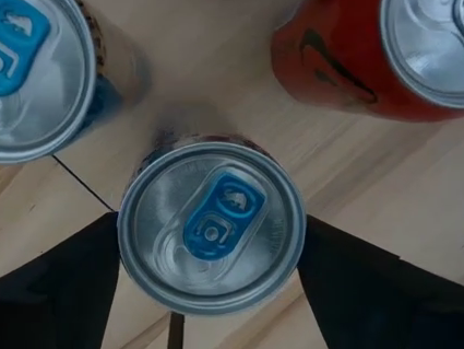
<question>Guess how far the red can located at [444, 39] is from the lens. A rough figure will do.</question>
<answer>9 centimetres</answer>
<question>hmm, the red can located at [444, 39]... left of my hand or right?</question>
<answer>right</answer>
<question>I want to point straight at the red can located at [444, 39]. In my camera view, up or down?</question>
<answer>up</answer>
